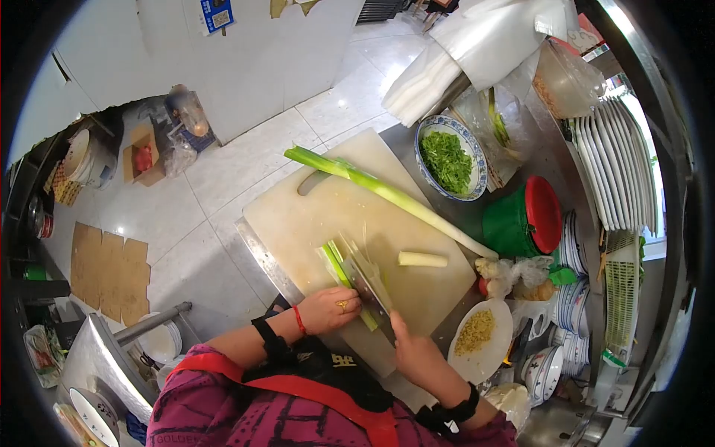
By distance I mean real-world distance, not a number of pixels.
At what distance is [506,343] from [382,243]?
17.84 inches

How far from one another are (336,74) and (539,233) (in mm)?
1437

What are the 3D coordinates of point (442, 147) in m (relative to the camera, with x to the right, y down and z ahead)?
(0.209, -0.193, 0.479)

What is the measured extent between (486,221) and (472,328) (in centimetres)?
27.7

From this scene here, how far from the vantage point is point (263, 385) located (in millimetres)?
208

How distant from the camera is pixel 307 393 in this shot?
0.20 m

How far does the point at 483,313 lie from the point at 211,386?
21.92 inches

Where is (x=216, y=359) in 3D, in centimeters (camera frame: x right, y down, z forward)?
(-17.2, 16.2, 21.8)

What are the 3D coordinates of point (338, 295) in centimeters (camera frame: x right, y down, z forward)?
(-2.2, 10.6, 36.3)

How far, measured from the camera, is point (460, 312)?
47.4cm

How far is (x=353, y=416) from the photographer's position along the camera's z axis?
184 mm

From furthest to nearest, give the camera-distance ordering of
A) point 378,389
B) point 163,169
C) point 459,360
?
point 163,169 > point 459,360 > point 378,389

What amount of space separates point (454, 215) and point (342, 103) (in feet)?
3.75

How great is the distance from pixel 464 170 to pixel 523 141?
220 mm

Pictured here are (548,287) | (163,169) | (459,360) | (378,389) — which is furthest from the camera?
(163,169)

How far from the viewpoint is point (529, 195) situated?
385 mm

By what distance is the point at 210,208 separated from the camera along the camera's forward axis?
103.3 centimetres

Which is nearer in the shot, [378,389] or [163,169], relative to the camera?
[378,389]

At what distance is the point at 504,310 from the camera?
465 millimetres

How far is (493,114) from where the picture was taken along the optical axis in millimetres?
453

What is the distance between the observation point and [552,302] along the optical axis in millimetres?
502

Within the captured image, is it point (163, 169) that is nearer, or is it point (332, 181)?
point (332, 181)
